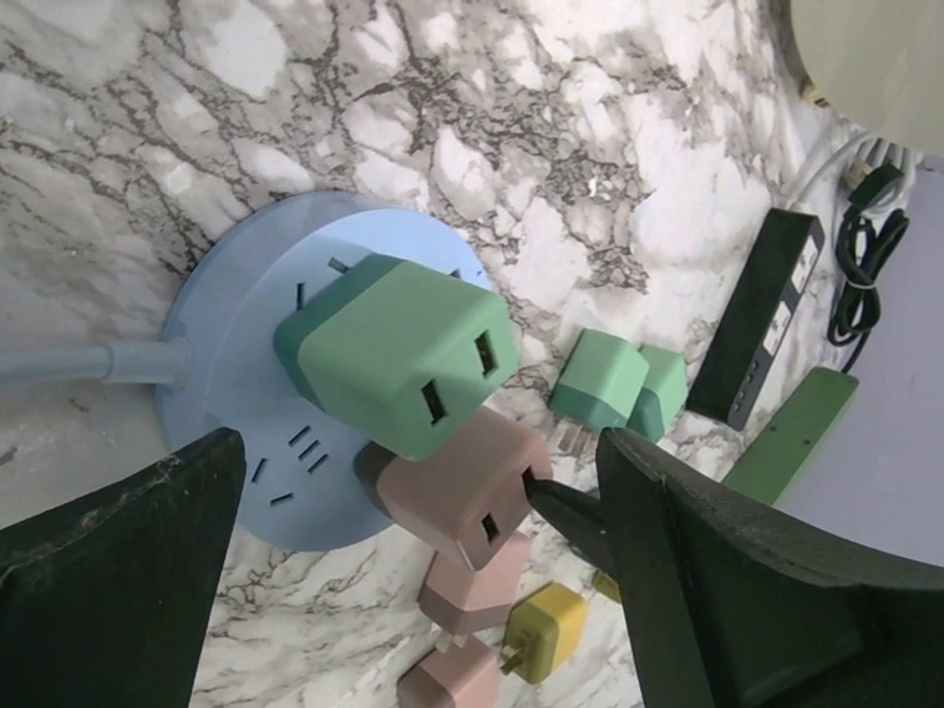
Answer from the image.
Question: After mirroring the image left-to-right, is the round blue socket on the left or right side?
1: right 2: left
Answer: 1

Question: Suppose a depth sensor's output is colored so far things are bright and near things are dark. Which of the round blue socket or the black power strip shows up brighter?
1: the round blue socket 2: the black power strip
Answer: 2

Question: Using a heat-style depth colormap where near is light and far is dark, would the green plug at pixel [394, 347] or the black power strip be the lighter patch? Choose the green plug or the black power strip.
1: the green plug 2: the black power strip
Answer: 1

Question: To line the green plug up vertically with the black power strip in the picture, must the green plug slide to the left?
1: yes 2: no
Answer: 2

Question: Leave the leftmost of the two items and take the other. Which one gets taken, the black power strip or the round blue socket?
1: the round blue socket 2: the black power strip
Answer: 2

